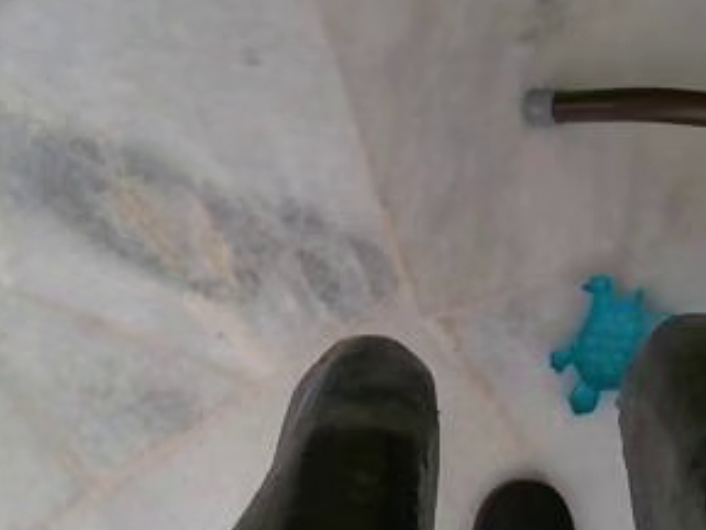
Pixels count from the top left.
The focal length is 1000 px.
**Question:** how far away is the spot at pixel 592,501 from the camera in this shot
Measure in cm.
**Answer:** About 63.2 cm.

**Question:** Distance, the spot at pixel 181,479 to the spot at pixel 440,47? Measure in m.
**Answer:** Looks like 0.335 m.

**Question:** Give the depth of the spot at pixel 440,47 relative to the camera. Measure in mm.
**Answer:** Estimated at 687 mm.

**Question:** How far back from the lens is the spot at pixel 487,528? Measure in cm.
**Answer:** That's 62.5 cm.

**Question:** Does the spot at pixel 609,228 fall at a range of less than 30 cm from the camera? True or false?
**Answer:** False.

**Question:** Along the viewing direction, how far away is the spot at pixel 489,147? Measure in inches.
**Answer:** Roughly 26.5 in from the viewpoint.

